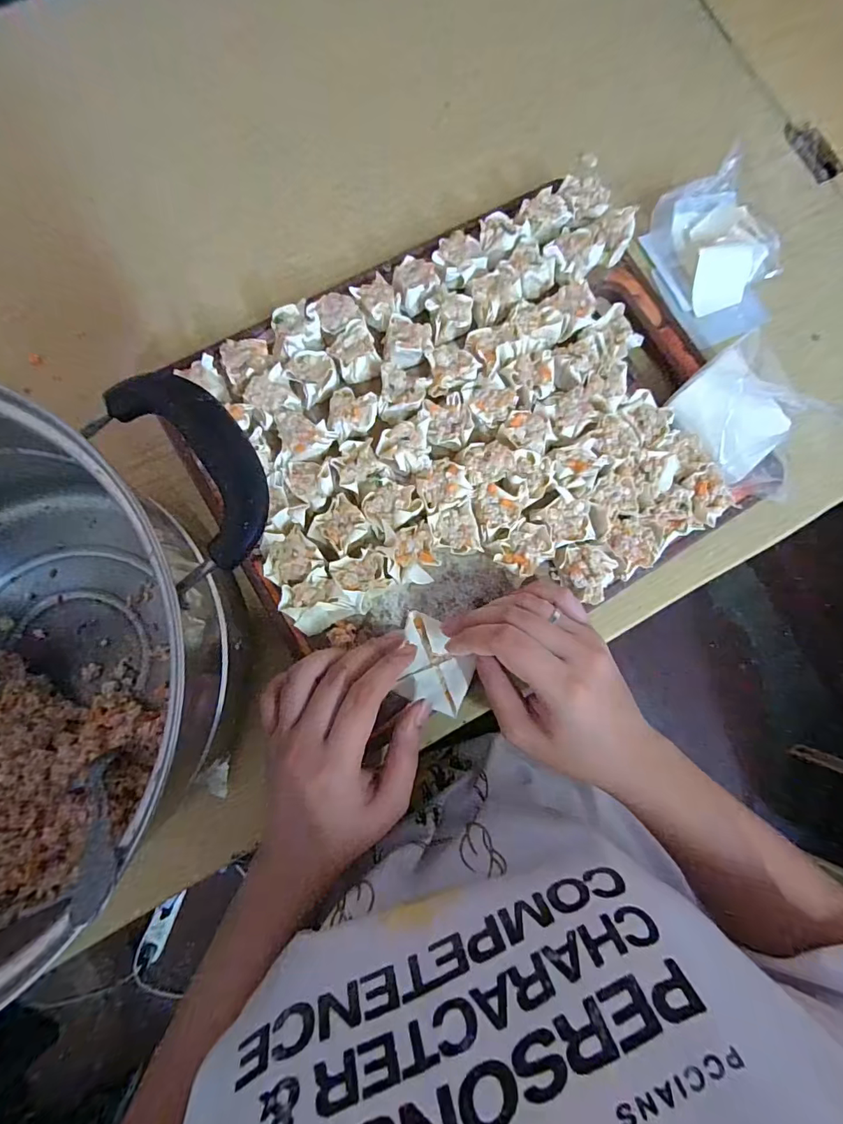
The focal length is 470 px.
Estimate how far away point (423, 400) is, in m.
0.318
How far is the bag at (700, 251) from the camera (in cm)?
37.2
